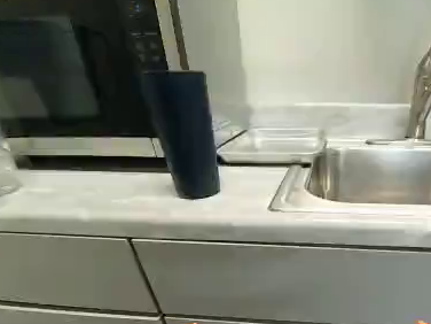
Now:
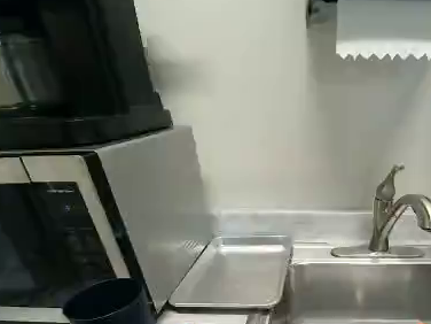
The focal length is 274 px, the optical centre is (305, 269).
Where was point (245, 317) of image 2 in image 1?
[287, 167]
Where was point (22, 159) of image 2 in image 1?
out of view
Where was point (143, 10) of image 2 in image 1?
out of view
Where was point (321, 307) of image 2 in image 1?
[353, 197]
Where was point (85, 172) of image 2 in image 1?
out of view
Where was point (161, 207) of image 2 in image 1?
[211, 53]
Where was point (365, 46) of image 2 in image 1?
out of view
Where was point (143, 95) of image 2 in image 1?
out of view
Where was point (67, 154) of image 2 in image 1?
out of view
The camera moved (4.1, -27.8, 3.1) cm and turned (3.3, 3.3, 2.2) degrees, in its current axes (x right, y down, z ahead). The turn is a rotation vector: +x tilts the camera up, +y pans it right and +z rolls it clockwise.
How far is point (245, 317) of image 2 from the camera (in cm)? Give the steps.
Match in image 1: (287, 167)
Lens distortion: small
With the camera's turn undone = (287, 167) rotated by (-3.3, -3.3, -2.2) degrees = (268, 185)
Parallax in y = 185 - 317 = -132 px
Pixels from centre = 185 - 269 = -84 px
Depth = (focal length · move down - pixels from centre · move ahead) / parallax = (274 · (-27.8) - (-84) · 3.1) / (-132) = (-7617.2 - (-260.4)) / (-132) = -7356.8 / (-132) = 55.7 cm
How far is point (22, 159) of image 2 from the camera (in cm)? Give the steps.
Match in image 1: out of view, so can't triangulate
Depth ≈ 34.5 cm
